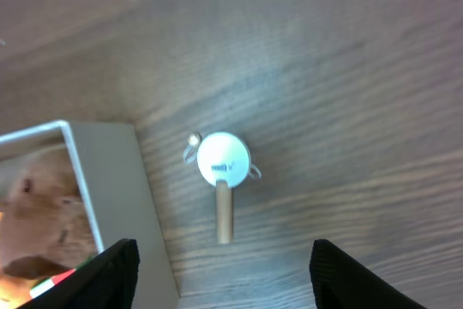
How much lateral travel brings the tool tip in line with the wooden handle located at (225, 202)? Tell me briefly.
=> About 0.4 centimetres to the right.
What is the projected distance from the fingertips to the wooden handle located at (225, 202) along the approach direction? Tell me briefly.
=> 14.3 centimetres ahead.
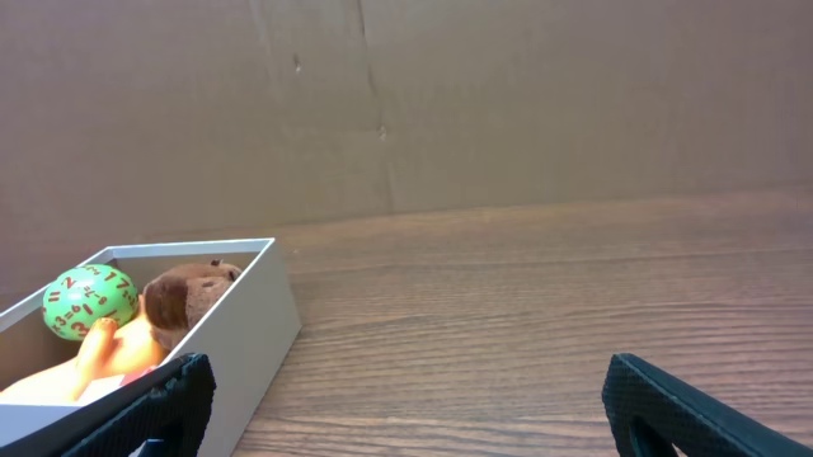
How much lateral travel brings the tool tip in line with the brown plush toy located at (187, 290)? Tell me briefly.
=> About 16.3 centimetres to the left.
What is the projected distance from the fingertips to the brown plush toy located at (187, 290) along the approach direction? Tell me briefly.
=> 18.8 centimetres ahead.
